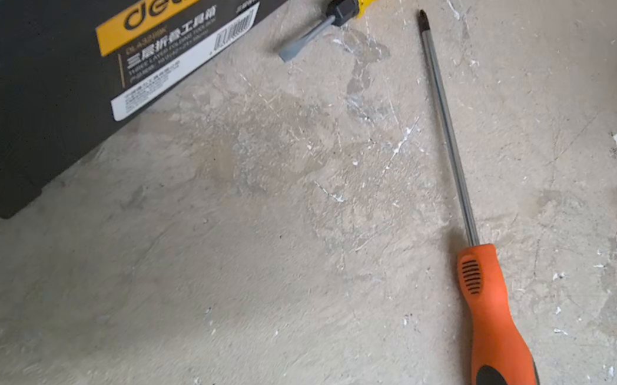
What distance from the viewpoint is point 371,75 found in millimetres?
244

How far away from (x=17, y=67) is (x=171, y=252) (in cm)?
9.9

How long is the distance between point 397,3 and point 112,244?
21.7 centimetres

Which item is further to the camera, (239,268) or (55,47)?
(239,268)

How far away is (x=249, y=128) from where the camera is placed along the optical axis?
0.705 ft

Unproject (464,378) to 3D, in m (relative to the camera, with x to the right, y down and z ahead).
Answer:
(0.088, 0.099, 0.211)

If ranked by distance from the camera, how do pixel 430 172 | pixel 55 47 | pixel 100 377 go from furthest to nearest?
1. pixel 430 172
2. pixel 100 377
3. pixel 55 47

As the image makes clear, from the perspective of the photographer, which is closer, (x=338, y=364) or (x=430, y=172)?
(x=338, y=364)

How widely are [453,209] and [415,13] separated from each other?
0.126 metres

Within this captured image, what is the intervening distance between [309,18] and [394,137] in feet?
0.273

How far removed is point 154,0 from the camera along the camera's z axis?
0.136m

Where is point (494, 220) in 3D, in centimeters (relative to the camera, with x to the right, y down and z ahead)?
(11.9, 1.7, 24.2)

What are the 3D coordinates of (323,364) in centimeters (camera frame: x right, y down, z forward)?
(0.8, 8.1, 19.4)

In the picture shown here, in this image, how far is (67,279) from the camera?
0.177 metres

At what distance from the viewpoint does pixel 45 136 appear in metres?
0.146

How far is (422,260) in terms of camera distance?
0.222m

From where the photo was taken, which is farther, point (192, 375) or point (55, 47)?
point (192, 375)

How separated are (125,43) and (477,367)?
0.210 m

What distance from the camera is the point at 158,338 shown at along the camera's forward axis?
0.179m

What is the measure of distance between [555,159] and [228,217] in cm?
22.8

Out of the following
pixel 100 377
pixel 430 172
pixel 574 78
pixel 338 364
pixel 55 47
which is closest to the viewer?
pixel 55 47

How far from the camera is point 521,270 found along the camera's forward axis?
23.8 cm

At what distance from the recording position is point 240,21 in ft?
0.662
